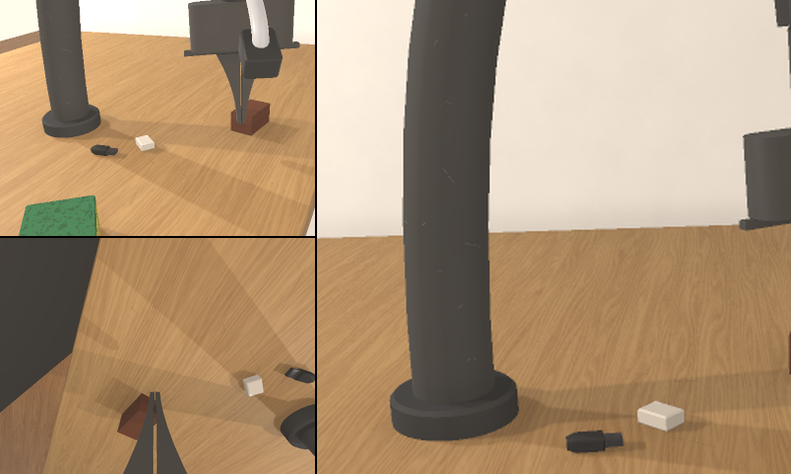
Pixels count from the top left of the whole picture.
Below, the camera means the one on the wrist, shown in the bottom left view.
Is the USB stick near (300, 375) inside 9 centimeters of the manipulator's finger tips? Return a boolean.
false

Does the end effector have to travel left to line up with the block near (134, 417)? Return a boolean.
true

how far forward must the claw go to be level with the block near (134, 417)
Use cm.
0.8 centimeters

